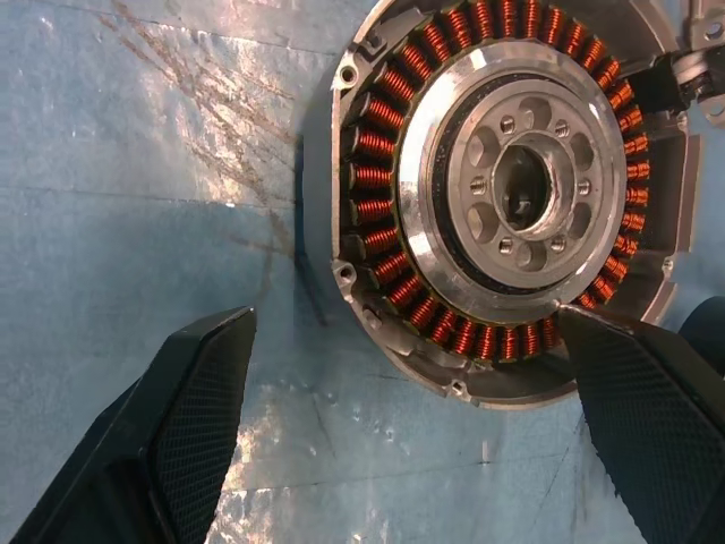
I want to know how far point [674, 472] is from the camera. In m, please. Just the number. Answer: 0.065
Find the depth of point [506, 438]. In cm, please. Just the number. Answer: 14.4
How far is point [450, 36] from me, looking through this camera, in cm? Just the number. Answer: 9.8
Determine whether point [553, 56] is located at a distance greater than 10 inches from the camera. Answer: no
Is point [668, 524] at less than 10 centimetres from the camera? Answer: yes
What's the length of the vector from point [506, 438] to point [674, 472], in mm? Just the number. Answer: 83
